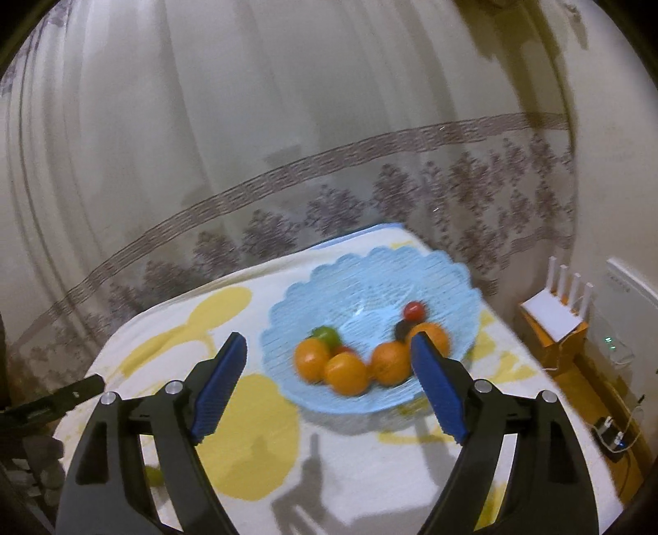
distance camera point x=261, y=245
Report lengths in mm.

The z-distance from the camera to point x=261, y=245 is 582 mm.

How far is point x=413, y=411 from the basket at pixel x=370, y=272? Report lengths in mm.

The segment joining point x=413, y=411 and the basket at pixel x=370, y=272 has a length of 185 mm.

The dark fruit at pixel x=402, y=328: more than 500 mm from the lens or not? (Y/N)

N

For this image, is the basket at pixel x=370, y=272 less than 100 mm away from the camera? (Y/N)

N

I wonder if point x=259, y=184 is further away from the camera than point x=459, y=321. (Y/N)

Y

